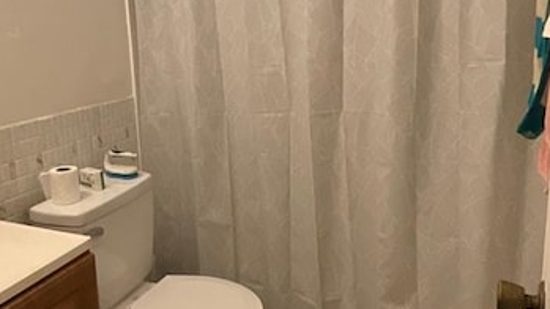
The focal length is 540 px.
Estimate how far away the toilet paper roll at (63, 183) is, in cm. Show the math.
Edge pixels: (41, 185), (81, 185)
True size ≈ 12.0 cm
Size in the image = 81 − 41 = 40 px
Depth = focal length × true size / size in the image = 540 × 12.0 / 40 = 162.0 cm
